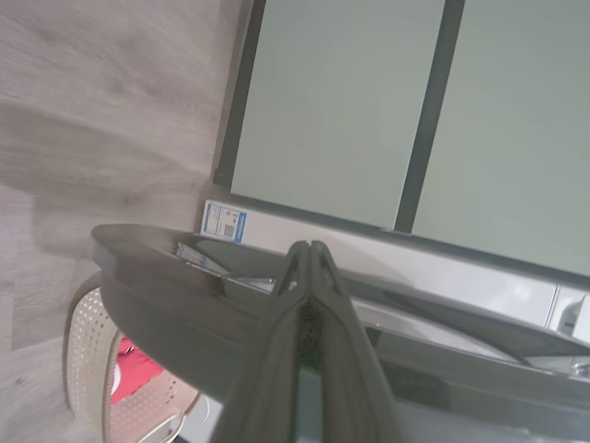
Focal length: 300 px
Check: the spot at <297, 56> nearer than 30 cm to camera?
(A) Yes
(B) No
(B) No
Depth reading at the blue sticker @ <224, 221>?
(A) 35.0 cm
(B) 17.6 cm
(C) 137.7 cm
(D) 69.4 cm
(D) 69.4 cm
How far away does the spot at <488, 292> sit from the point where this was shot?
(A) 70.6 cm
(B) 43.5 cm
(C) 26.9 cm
(B) 43.5 cm
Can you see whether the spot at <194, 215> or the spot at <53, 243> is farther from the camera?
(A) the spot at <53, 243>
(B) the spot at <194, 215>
(B) the spot at <194, 215>
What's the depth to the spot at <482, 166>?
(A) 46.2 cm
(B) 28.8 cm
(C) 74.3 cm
(A) 46.2 cm
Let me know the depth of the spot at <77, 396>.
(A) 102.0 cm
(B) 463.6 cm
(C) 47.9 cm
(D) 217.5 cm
(C) 47.9 cm
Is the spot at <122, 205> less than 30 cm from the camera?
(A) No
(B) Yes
(A) No
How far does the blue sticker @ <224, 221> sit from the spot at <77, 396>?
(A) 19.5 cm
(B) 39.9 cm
(B) 39.9 cm
